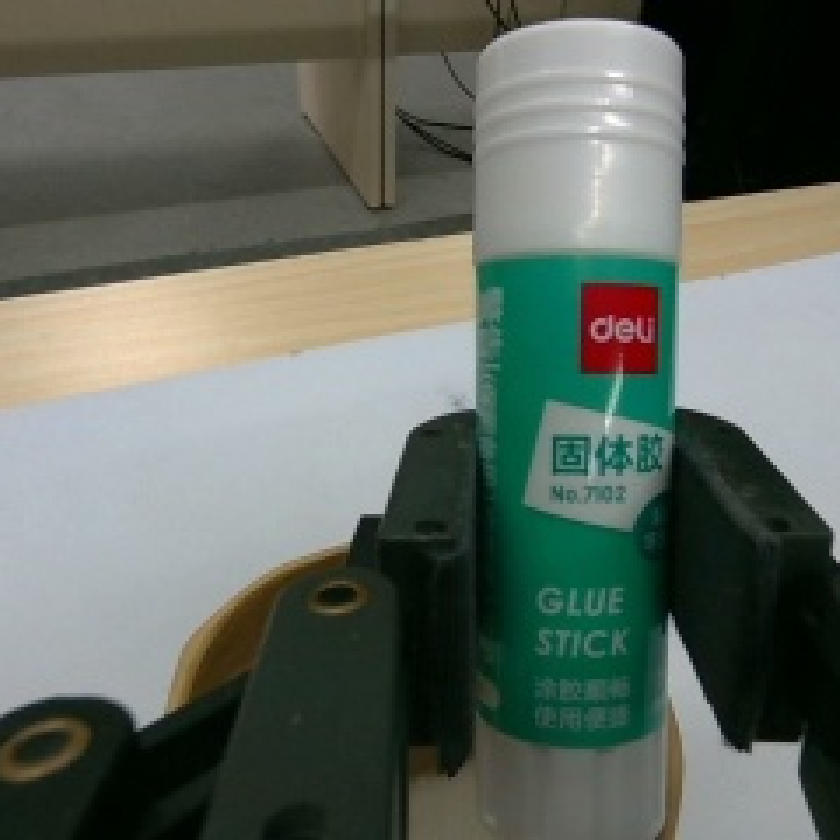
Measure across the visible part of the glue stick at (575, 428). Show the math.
Real size: about 1.9 cm
Endpoints: (481, 428), (670, 428)
Size in the image = 670 - 481 = 189 px
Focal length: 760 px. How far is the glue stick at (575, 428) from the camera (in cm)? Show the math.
Distance = focal length * real size / size in the image = 760 * 1.9 / 189 = 7.6 cm
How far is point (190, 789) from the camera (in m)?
0.06
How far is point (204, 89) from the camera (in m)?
2.06
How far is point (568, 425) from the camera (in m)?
0.07
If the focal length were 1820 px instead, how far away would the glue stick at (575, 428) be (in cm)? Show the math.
Distance = focal length * real size / size in the image = 1820 * 1.9 / 189 = 18.3 cm
